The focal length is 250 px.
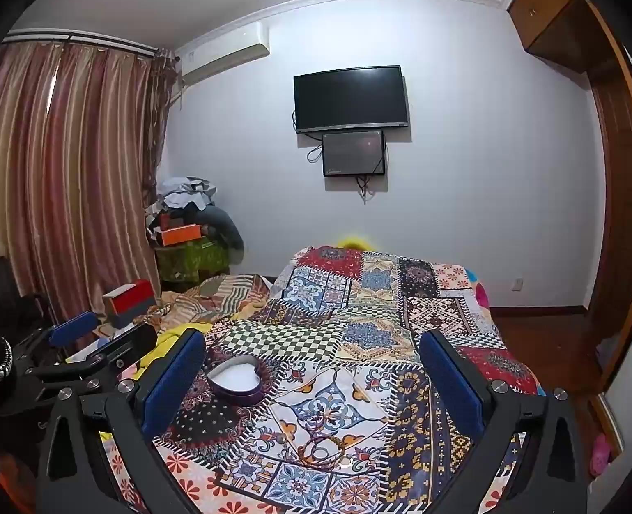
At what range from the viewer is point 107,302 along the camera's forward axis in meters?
0.952

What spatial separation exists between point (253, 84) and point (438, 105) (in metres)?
1.335

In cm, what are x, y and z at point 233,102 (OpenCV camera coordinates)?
(-64.0, -122.8, 166.0)

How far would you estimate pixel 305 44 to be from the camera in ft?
4.503

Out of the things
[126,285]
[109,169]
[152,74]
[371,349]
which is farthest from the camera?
[152,74]

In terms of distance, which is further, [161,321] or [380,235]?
[380,235]

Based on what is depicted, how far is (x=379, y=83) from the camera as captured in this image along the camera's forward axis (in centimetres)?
129.6

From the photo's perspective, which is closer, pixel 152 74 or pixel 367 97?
pixel 367 97

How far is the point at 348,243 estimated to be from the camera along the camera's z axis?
1.724 metres

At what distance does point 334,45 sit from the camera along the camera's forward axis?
1326 millimetres

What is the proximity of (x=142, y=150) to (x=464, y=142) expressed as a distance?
2447 millimetres

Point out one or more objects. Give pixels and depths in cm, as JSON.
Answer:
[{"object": "patchwork bedspread", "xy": [359, 318], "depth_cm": 63.2}, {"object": "purple heart-shaped box", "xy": [234, 379], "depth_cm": 38.4}]

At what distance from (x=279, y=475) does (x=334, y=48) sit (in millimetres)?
2067

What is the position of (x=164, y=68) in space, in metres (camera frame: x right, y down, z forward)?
(-1.383, -1.751, 1.527)

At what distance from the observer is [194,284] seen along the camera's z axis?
1619mm

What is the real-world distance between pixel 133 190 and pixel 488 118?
2605 mm

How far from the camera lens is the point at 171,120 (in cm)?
186.7

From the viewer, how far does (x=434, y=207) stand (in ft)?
4.842
